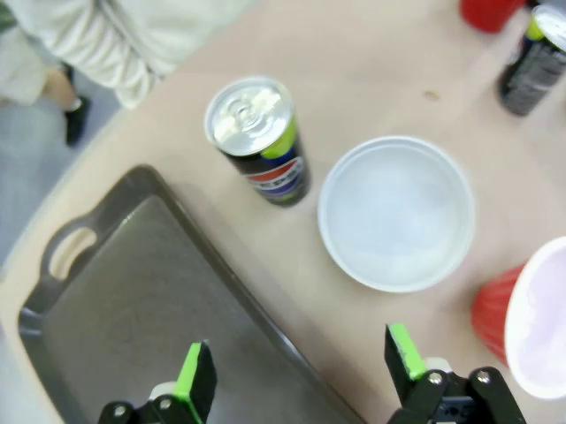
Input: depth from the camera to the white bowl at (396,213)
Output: The white bowl at (396,213) has a depth from the camera of 25.8 cm.
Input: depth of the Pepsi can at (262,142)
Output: The Pepsi can at (262,142) has a depth from the camera of 17.0 cm.
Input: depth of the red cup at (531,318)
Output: The red cup at (531,318) has a depth from the camera of 13.2 cm.
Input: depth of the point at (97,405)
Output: The point at (97,405) has a depth from the camera of 27.0 cm.
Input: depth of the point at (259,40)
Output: The point at (259,40) has a depth from the camera of 32.1 cm.
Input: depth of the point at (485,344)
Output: The point at (485,344) has a depth from the camera of 19.8 cm.
